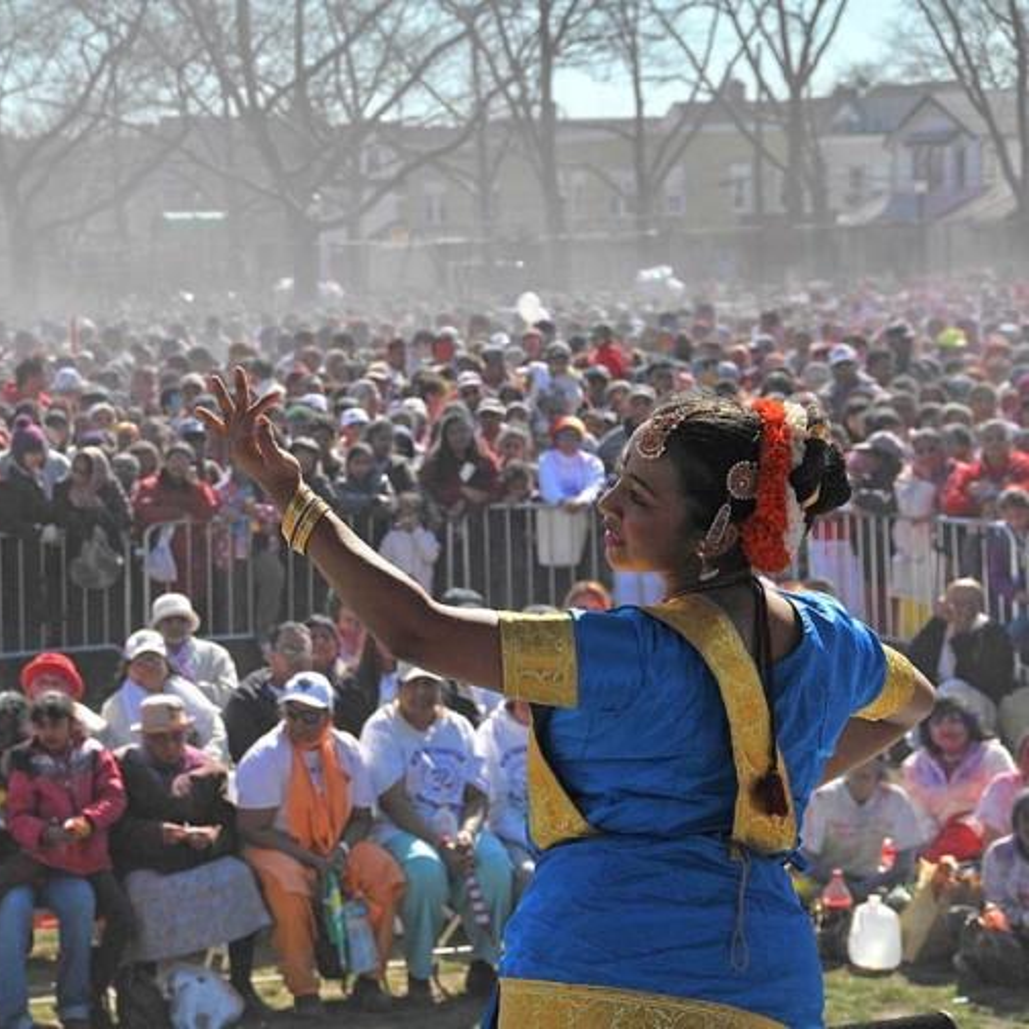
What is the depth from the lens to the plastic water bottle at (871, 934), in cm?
945.3
